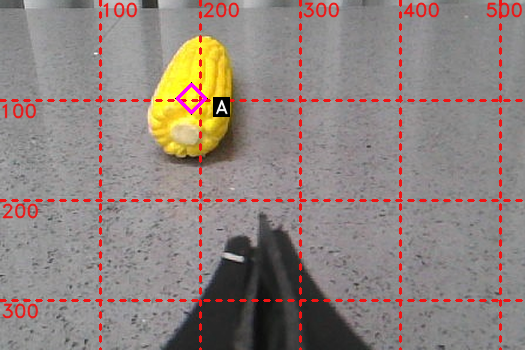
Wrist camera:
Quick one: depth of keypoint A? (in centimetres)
34.9 cm
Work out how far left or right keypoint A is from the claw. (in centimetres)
Left: 4.0 cm
